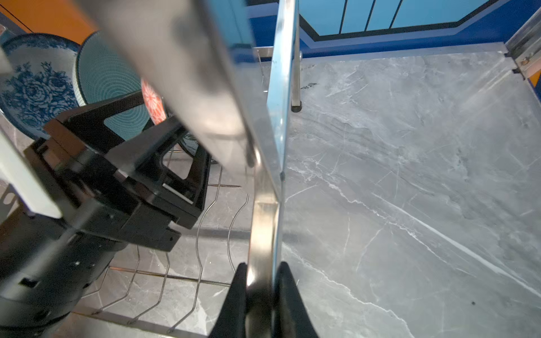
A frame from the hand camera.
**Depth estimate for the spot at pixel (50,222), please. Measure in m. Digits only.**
0.096

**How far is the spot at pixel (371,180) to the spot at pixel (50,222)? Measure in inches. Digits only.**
10.6

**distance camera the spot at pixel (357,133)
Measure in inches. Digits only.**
9.9

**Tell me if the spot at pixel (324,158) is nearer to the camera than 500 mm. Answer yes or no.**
Yes

